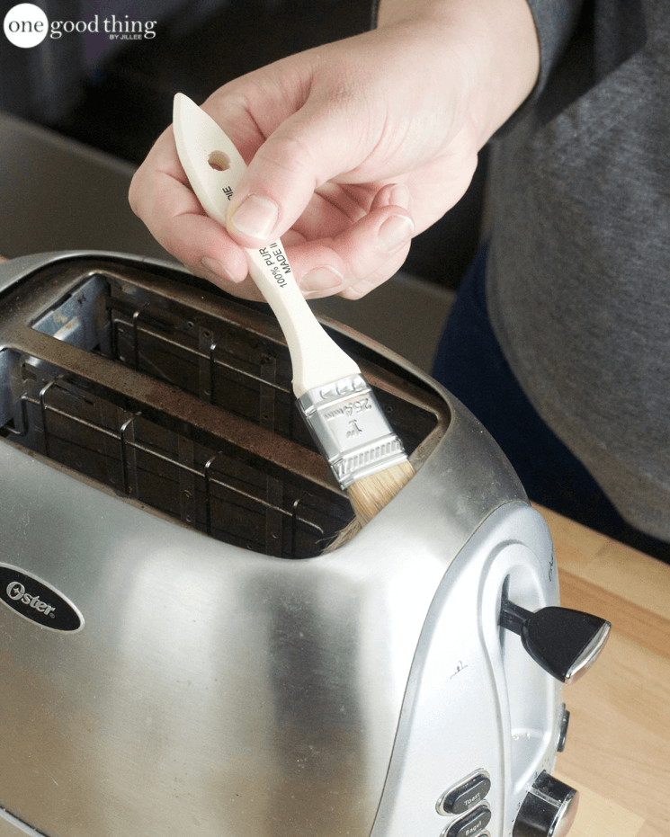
Q: What is the longest dimension of the white brush handle? Answer in meters.
A: 0.116 metres
Q: What's the camera's distance to the white brush handle? Answer in meters.
A: 0.473 metres
